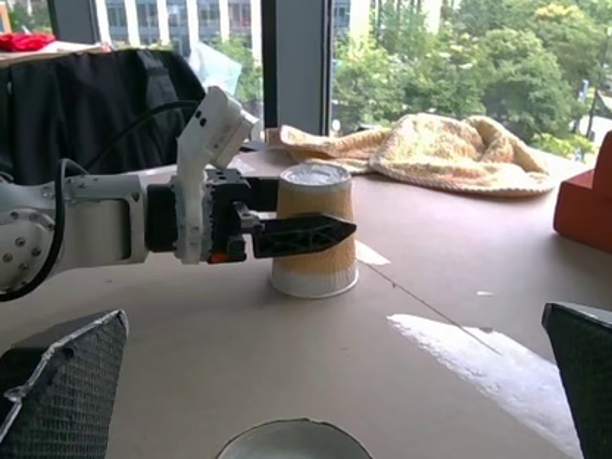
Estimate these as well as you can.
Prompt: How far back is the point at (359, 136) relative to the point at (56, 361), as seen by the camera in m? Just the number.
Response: 0.649

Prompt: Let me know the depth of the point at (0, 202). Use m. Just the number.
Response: 0.332

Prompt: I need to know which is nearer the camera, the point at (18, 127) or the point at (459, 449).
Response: point at (459, 449)

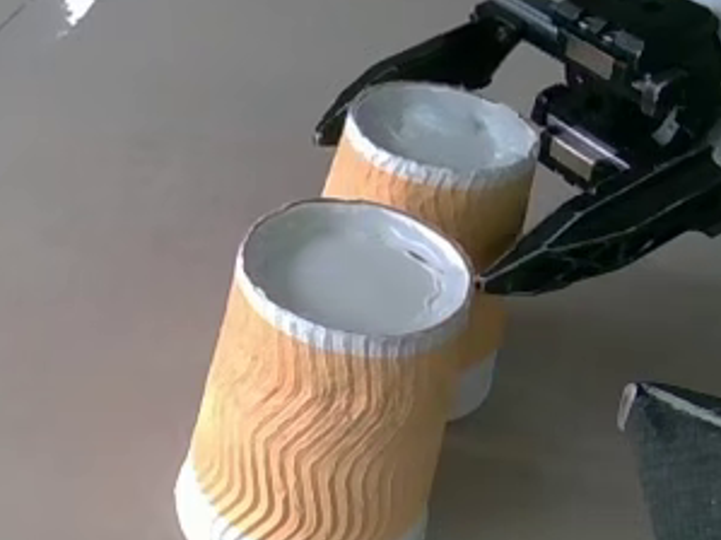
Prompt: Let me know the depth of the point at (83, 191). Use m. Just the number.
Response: 0.372

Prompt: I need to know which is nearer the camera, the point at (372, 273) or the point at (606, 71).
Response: point at (372, 273)

